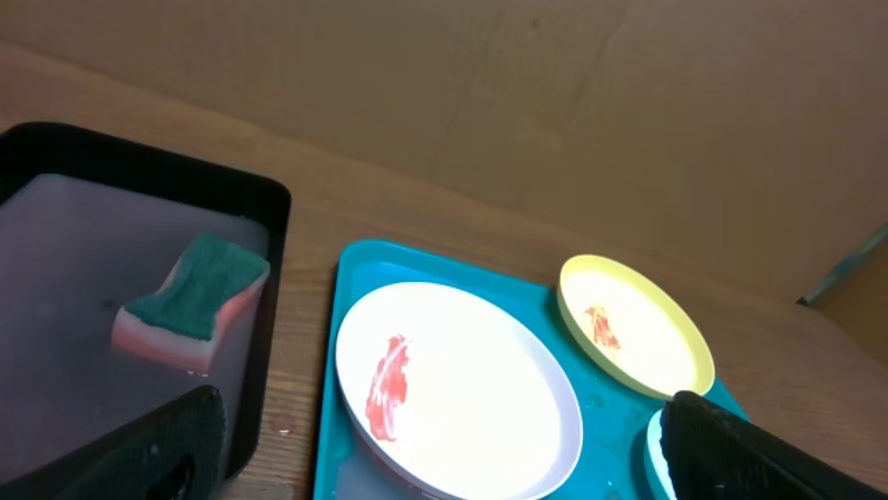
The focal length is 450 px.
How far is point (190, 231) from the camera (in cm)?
35.1
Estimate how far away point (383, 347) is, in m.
0.331
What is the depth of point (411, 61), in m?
0.550
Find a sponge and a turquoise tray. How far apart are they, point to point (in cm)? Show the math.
Sponge: pixel (171, 325), depth ~ 24.4 cm
Turquoise tray: pixel (378, 263), depth ~ 41.9 cm
Difference in the image plane ~ 9.2 cm
Depth difference = 41.9 - 24.4 = 17.5 cm
Distance = sqrt(difference in the image plane**2 + depth difference**2) = sqrt(9.2**2 + 17.5**2) = 19.8 cm
